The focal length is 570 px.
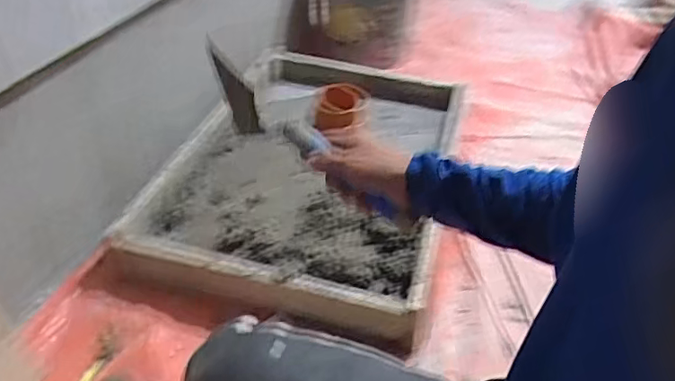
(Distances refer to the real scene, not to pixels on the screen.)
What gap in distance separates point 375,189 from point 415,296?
307 millimetres

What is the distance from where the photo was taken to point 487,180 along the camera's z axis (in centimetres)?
54.2

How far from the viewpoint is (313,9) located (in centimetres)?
168.1

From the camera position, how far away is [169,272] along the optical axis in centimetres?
91.4

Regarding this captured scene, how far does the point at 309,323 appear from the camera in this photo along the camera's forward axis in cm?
89.5

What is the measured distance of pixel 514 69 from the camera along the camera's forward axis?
1.504 metres

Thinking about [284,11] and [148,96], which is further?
[284,11]

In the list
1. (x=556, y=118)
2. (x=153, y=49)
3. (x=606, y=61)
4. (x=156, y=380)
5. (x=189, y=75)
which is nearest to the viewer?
(x=156, y=380)

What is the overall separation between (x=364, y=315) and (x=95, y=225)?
519 mm

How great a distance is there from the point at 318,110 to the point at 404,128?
248mm

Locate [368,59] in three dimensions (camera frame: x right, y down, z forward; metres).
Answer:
(0.085, -0.358, 1.551)

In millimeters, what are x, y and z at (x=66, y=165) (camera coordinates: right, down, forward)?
(-437, -40, 913)

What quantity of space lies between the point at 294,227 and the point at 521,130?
0.627m

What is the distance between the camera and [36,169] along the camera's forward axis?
852mm

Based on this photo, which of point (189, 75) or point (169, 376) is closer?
point (169, 376)

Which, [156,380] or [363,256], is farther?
[363,256]

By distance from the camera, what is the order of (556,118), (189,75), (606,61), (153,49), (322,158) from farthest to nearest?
(606,61)
(556,118)
(189,75)
(153,49)
(322,158)

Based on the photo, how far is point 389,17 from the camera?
1445 mm

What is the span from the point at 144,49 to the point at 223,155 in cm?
32.7

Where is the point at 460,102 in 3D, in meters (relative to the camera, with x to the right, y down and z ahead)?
(0.292, -0.207, 1.335)

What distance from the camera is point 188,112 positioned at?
1.170 meters

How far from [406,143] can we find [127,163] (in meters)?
0.627

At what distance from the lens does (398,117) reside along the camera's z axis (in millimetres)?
1328
